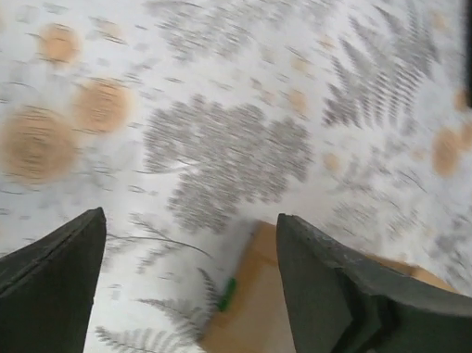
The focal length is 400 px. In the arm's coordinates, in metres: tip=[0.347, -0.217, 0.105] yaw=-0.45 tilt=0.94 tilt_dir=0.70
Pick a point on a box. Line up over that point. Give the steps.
Box: pixel (248, 336)
Going straight down, the gripper lands at: (115, 200)
Offset right in the picture ≈ 0.071 m
Offset up in the picture ≈ -0.083 m
Picture right, in the arm's axes = (cos(yaw), sin(yaw)) = (cos(-0.45), sin(-0.45)) = (0.900, -0.435)
Picture up, in the arm's axes = (-sin(yaw), cos(yaw)) = (0.435, 0.900)
Move = offset right × picture right + offset up × picture up = 0.071 × (0.900, -0.435) + (-0.083) × (0.435, 0.900) = (0.028, -0.106) m
Goal = tip + move = (0.347, -0.217) + (0.028, -0.106) = (0.375, -0.323) m
Length of the move = √(0.028² + (-0.106)²) = 0.110 m
Lined up before moving (within 0.02 m)? 0.110 ≥ 0.02, so no
